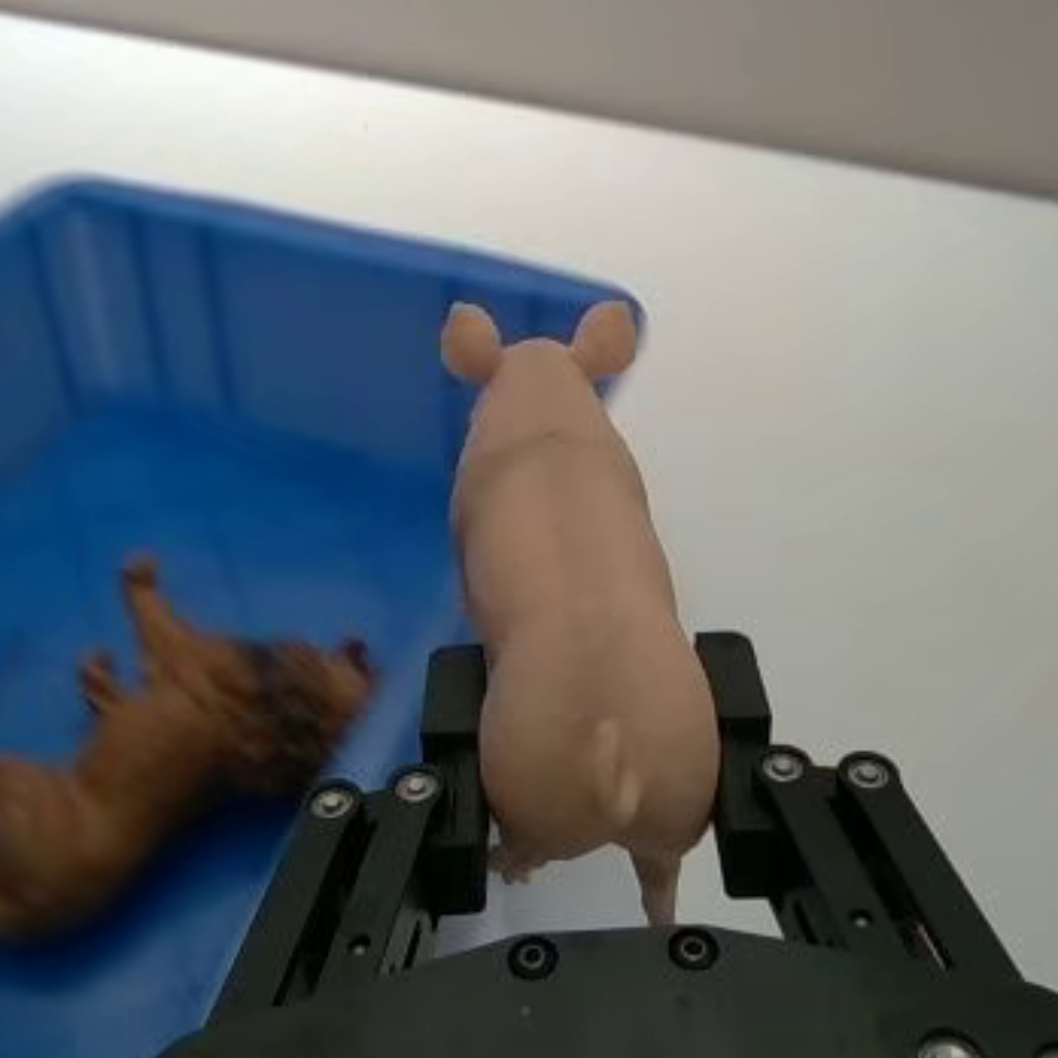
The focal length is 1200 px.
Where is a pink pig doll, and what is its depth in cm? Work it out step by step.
Location: (567, 557)
Opposite edges: (475, 623), (677, 601)
Size in the image = sqrt((677 - 475)^2 + (623 - 601)^2) = 203 px
Actual size ≈ 2.7 cm
Depth = focal length * actual size / size in the image = 1200 * 2.7 / 203 = 16.0 cm
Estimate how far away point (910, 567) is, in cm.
34.0
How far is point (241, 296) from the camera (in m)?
0.339
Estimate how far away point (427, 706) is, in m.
0.151
